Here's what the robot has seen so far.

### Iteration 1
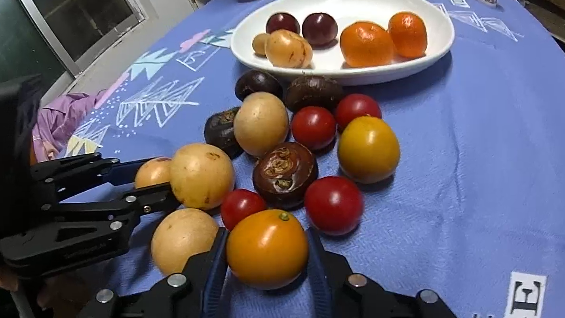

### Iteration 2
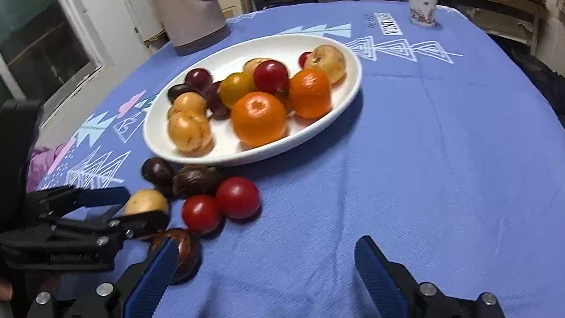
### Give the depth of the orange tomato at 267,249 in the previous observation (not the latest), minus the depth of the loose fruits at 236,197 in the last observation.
-2.7 inches.

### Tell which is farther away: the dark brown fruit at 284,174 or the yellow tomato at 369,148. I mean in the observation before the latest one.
The dark brown fruit.

